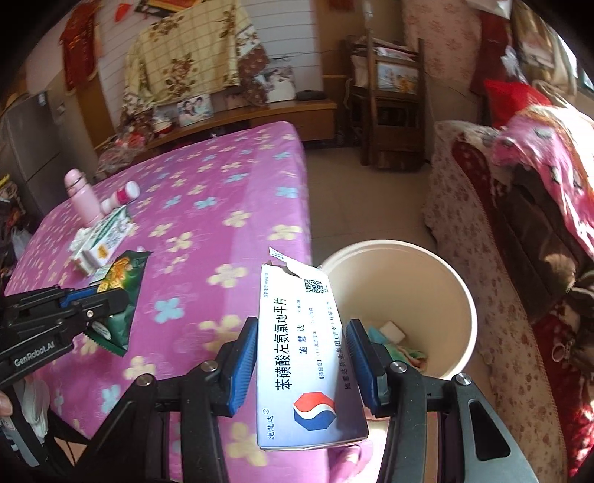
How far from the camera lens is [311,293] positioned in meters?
0.135

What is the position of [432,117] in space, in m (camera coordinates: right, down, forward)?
(0.826, -0.905, 1.039)

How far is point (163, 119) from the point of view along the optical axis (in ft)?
3.916

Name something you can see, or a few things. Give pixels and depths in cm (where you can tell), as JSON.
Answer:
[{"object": "small pink-white bottle", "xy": [121, 195], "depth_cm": 40.7}, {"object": "torn white medicine box", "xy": [301, 349], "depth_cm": 10.2}, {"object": "pink flask", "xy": [81, 196]}, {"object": "covered sofa", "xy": [519, 222]}, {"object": "wooden shelf", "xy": [389, 97], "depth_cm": 99.5}, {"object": "cream bin", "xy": [460, 297], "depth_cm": 29.9}]

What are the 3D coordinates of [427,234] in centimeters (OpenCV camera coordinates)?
(54.8, -11.9, 87.8)

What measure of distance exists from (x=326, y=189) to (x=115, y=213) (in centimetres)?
103.2

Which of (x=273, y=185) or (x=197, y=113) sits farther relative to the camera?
(x=197, y=113)

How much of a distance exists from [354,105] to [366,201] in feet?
2.762

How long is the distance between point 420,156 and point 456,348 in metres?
1.327

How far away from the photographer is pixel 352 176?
125.7 centimetres

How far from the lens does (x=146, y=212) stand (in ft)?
1.274

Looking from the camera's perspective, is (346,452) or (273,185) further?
(273,185)

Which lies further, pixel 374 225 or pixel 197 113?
pixel 197 113

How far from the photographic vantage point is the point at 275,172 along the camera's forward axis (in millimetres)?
415

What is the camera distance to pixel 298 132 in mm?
1310

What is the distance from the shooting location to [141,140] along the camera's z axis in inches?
44.30

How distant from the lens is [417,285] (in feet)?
1.290

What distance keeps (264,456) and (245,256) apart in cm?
21.6
